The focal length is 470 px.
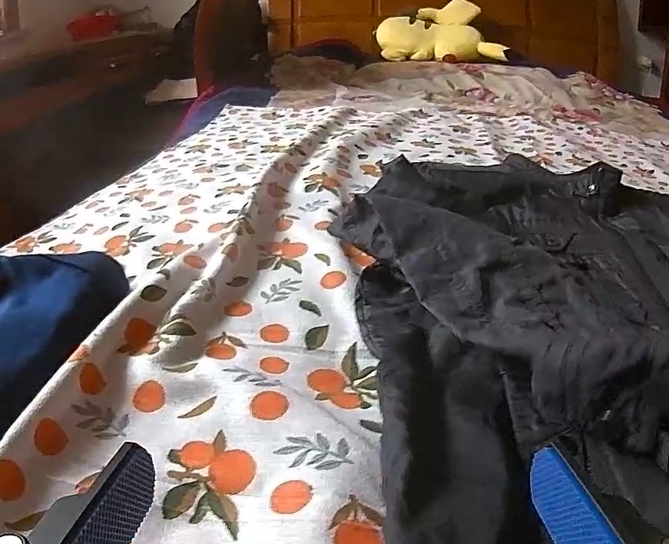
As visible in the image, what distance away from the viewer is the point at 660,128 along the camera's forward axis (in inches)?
44.10

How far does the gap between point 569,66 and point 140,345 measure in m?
1.998

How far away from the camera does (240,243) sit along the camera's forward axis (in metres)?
0.421

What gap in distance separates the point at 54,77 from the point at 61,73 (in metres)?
0.037

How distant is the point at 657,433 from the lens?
0.621 feet

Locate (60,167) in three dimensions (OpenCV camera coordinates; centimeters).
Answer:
(-76.6, -31.0, 114.8)

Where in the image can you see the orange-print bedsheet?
[223,353]

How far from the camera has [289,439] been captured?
0.748ft

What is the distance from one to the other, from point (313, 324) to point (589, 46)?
198.5 cm

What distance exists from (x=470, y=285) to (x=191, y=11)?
1826mm

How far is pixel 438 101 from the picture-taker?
1184 millimetres

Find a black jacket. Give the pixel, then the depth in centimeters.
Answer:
(561, 299), 29.0 centimeters

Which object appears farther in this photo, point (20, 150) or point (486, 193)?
point (20, 150)

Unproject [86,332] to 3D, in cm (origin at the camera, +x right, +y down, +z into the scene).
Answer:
(-16.7, 3.7, 28.6)

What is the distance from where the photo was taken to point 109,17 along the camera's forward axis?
5.308ft

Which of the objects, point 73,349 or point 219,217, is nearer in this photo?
point 73,349

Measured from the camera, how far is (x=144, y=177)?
2.204ft

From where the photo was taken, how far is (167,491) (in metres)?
0.201

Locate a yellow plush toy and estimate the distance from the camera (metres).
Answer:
[435, 34], 1.559 metres

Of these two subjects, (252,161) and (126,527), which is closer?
(126,527)
